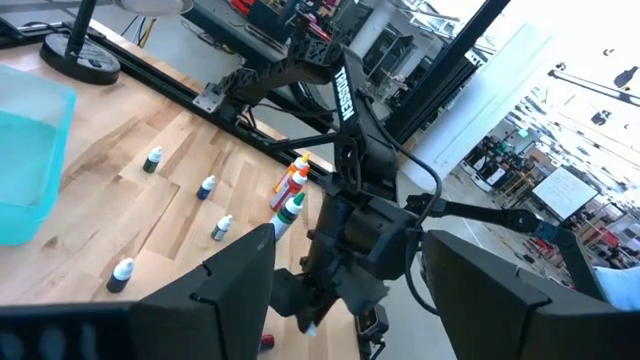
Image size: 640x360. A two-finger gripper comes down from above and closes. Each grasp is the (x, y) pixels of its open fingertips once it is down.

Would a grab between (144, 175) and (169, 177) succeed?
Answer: No

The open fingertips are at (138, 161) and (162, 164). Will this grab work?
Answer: Yes

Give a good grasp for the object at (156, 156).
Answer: [[140, 167], [163, 160]]

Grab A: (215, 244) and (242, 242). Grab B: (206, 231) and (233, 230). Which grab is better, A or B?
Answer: B

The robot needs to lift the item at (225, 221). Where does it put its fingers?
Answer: [[208, 225], [230, 237]]

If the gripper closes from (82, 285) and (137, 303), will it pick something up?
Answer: No

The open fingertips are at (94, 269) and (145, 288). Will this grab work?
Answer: Yes

